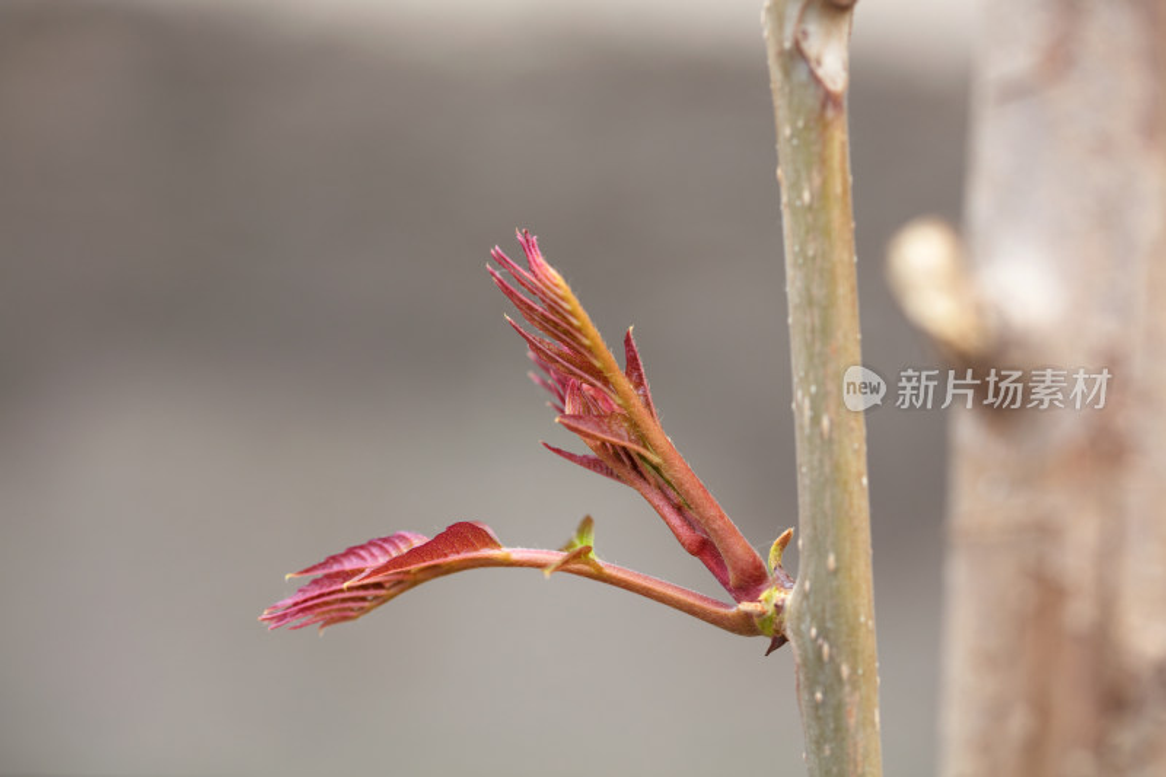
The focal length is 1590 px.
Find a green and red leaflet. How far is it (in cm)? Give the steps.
Position in the image: (614, 455)
Opposite edges: (260, 617), (789, 534)
Size in pixels = √((789 - 260)² + (617 - 534)²) = 535 px
True size ≈ 8.0 cm
Distance from the camera = focal length × true size / size in pixels = 1590 × 8.0 / 535 = 23.8 cm
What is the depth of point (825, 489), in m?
0.229
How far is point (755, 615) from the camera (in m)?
0.239
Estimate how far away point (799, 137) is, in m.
0.224
